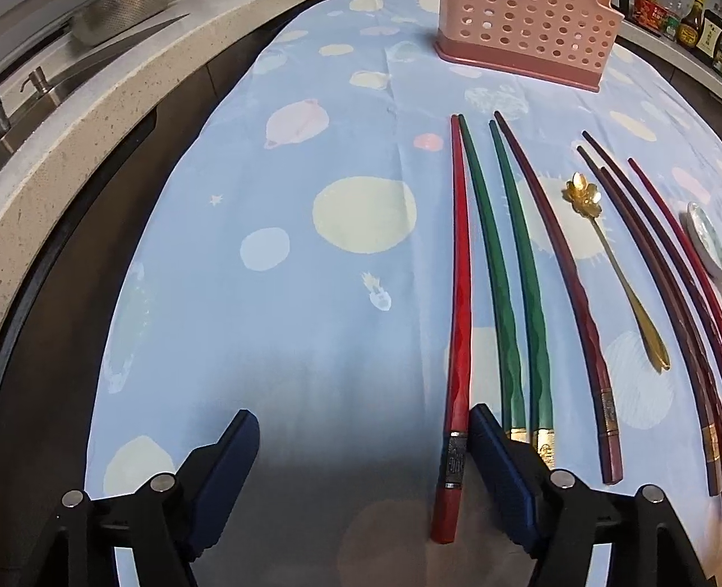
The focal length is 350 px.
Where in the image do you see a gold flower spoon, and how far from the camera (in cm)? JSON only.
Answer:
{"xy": [616, 268], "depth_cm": 14.8}

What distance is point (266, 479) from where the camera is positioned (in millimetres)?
107

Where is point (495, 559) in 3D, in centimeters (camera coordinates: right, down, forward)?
(4.8, 9.2, 8.8)

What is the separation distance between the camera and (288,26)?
36.0cm

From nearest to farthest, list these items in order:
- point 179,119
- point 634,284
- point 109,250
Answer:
point 634,284 → point 109,250 → point 179,119

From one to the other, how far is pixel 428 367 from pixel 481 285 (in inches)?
1.76

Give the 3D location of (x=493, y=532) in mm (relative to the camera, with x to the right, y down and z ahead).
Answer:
(47, 83, 93)

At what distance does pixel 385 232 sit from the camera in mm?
160

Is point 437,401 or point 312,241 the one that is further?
point 312,241

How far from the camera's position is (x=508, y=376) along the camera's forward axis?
0.401 feet

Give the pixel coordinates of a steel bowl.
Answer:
[119, 5]

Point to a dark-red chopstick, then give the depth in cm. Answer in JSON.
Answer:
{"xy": [579, 297], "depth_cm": 13.7}

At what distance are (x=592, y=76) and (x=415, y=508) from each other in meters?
0.41

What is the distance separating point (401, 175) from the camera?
0.18m

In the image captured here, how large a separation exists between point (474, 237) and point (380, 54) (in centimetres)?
23.4

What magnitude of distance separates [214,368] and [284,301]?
0.135 ft

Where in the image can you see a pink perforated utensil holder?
(524, 15)

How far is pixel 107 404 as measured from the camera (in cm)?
12.2

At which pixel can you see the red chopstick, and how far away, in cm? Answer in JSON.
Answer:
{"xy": [456, 313], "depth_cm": 13.6}

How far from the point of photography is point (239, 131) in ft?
0.70

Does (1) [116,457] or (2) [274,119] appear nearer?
(1) [116,457]

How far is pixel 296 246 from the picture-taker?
6.20 inches
